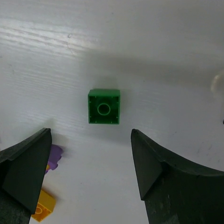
(1) How big is the gap between the gripper tips and the square green brick at pixel [104, 105]?
Solution: 5 centimetres
